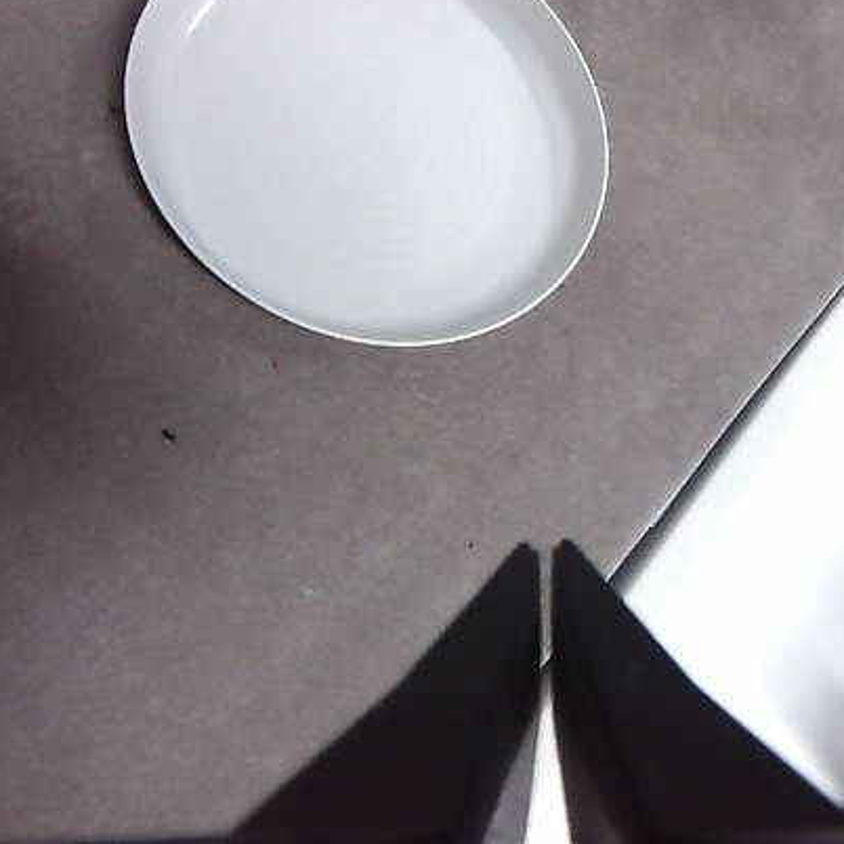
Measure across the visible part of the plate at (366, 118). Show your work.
Actual size ≈ 18.8 cm
Edge pixels: (143, 12), (591, 237)
Size in pixels = √((591 − 143)² + (237 − 12)²) = 501 px
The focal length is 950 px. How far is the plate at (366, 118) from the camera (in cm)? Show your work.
Depth = focal length × actual size ÷ size in pixels = 950 × 18.8 ÷ 501 = 35.6 cm
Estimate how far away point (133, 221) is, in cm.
34.1
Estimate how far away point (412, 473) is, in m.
0.353
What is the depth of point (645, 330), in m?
0.407
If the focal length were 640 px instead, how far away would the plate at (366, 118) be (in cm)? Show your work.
Depth = focal length × actual size ÷ size in pixels = 640 × 18.8 ÷ 501 = 24.0 cm
